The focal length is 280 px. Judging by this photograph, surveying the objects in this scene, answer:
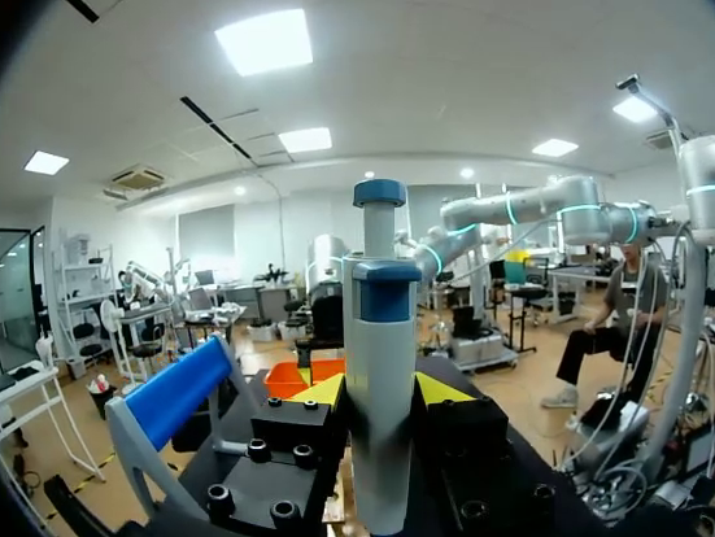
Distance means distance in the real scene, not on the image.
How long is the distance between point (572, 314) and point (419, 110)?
357.4 centimetres

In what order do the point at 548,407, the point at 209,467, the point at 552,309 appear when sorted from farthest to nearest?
the point at 552,309, the point at 548,407, the point at 209,467

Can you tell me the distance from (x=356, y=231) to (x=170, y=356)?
3.975 meters

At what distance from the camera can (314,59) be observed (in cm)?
161.7

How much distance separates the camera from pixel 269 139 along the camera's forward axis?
298.0 cm

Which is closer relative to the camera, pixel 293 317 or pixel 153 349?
pixel 153 349

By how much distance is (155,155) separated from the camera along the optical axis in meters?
2.494

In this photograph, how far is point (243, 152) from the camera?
3.198 m

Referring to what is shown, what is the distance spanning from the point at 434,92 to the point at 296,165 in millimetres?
2356

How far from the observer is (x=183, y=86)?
1.511 m

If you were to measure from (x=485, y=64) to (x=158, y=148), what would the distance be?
11.362ft

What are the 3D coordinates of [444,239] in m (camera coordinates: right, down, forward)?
(0.263, -0.089, 0.804)

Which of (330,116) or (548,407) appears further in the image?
(330,116)

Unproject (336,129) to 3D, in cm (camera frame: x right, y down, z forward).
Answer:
(-26.8, -164.9, 296.4)

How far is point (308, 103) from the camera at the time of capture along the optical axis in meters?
2.296

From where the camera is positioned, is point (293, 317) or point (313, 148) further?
point (293, 317)

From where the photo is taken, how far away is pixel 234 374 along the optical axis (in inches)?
17.29

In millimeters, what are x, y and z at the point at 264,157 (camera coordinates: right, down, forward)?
(-1343, -1567, 3534)

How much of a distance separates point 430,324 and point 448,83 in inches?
129.44

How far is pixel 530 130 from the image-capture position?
9.109 feet

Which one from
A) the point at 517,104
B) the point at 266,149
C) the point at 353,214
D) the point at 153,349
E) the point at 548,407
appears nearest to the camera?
the point at 548,407

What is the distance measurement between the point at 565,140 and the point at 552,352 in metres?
3.032

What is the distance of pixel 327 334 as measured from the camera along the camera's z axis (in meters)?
0.447
